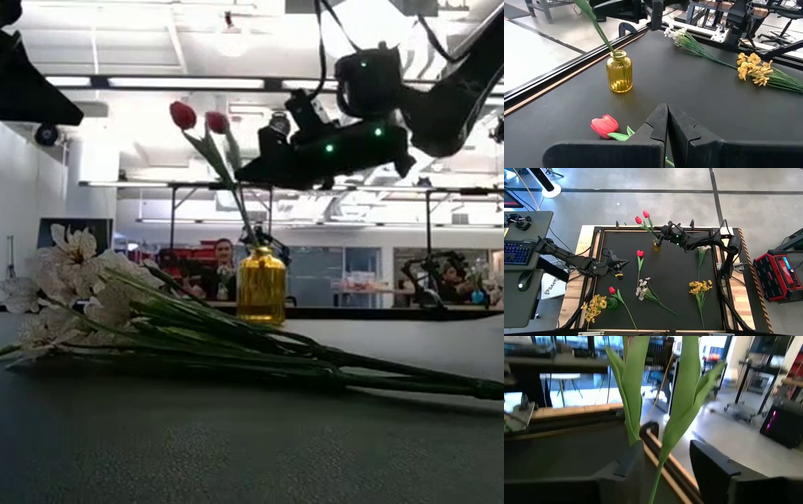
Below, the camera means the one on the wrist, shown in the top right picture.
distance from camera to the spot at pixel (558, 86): 38.6 cm
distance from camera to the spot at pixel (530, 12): 310.6 cm
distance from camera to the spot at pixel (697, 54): 57.0 cm
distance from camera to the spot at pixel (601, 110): 33.8 cm
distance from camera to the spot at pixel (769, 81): 45.9 cm
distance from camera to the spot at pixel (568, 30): 278.8 cm
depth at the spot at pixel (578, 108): 33.6 cm
